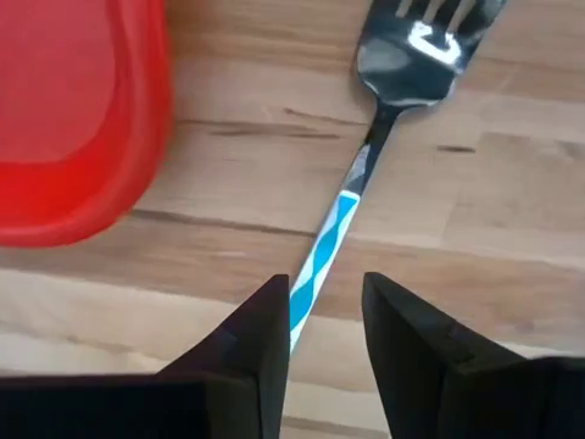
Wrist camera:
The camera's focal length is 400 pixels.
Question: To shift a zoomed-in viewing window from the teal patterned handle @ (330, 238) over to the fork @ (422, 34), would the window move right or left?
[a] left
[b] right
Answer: b

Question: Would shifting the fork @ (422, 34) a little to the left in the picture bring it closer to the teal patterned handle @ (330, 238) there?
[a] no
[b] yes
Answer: b

